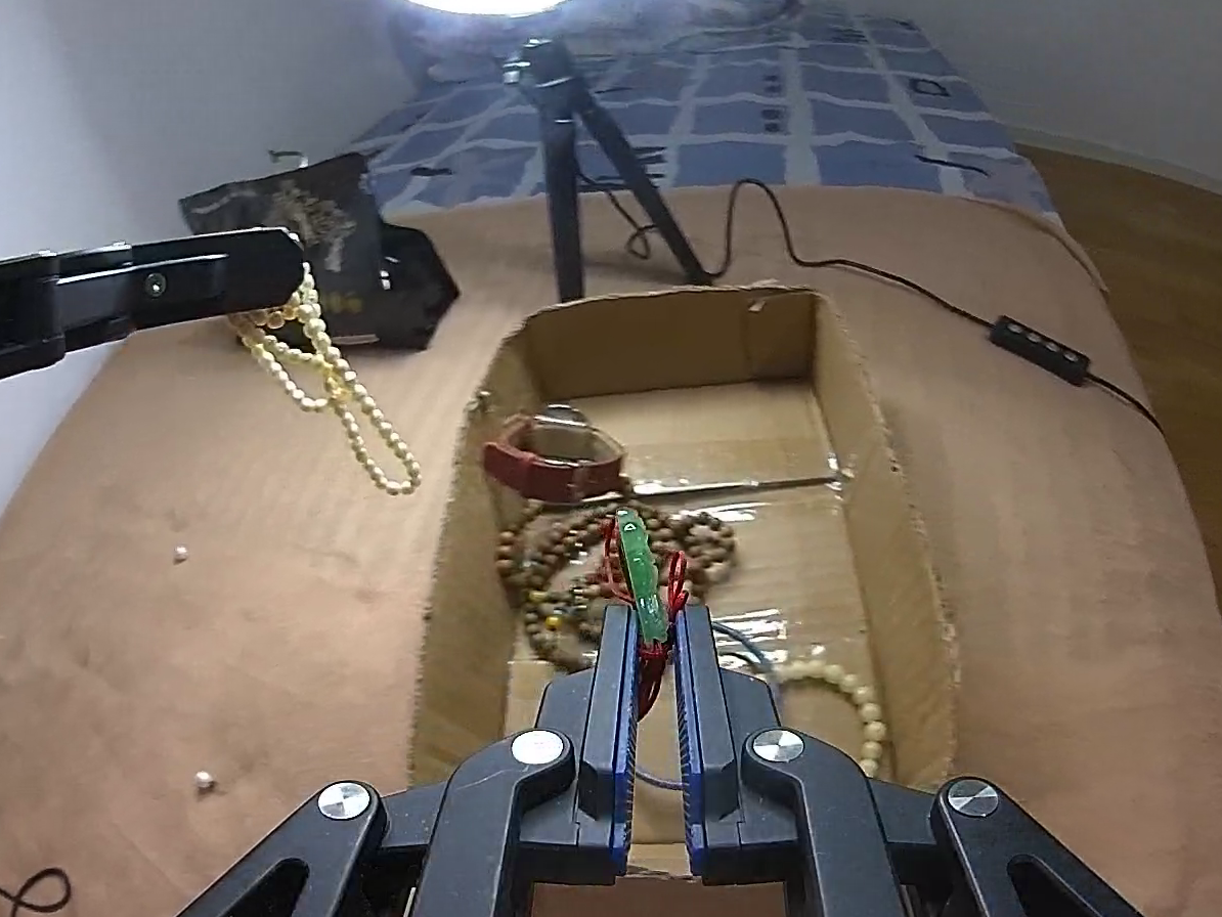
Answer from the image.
Question: Hey, quick question: would the red-strapped watch be too wide for the gripper if the fingers open to 1 in?
Options: No | Yes
Answer: Yes

Question: camera frame: the location of the red-strapped watch at (568, 467) relative to the cardboard box at (710, 384), as left/right, up/down, forward/back distances?
Options: left by 2.7 in, up by 1.8 in and back by 3.5 in | right by 2.7 in, down by 1.8 in and back by 3.5 in | right by 2.7 in, up by 1.8 in and back by 3.5 in | left by 2.7 in, down by 1.8 in and back by 3.5 in
Answer: left by 2.7 in, down by 1.8 in and back by 3.5 in

